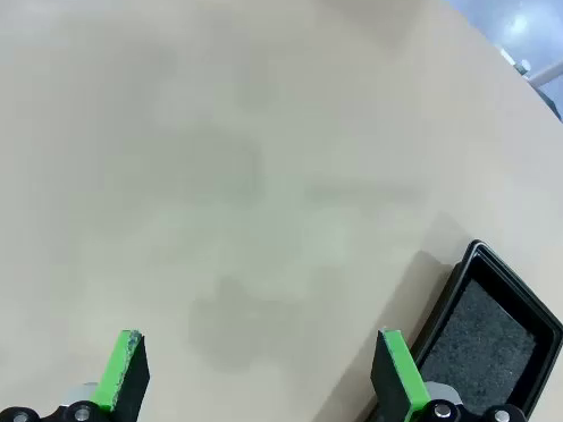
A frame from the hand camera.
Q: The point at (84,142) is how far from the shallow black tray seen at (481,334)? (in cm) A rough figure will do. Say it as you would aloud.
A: thirty-one centimetres
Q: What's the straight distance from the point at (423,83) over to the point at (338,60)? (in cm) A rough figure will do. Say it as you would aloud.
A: seven centimetres
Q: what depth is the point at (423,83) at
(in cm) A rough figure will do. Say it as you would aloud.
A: thirty-one centimetres
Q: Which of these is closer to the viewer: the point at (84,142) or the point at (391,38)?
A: the point at (84,142)
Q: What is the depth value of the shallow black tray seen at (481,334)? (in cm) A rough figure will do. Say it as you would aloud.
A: twenty-seven centimetres
